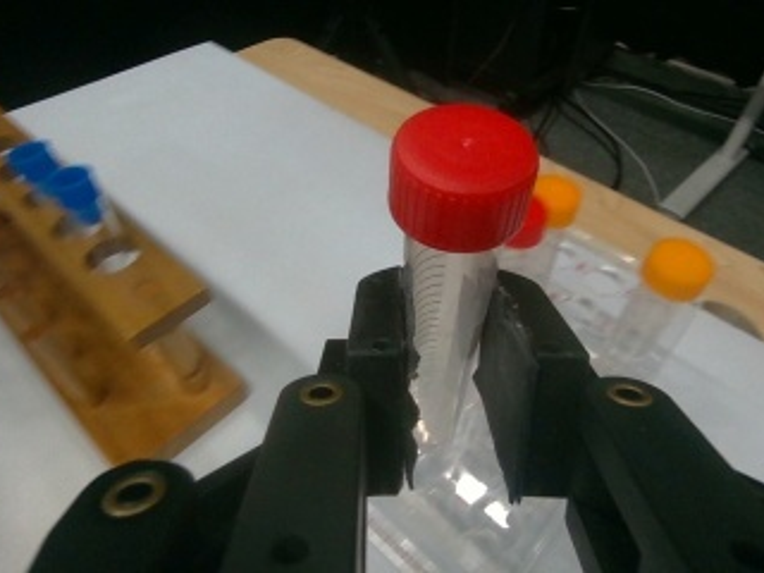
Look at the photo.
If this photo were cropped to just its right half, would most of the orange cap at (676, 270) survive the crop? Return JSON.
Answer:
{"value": "yes"}
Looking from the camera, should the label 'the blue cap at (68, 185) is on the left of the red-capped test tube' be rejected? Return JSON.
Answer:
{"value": "no"}
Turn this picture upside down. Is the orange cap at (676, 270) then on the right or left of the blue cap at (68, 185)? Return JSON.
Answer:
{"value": "left"}
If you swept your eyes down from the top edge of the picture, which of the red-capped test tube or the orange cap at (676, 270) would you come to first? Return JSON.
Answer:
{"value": "the red-capped test tube"}
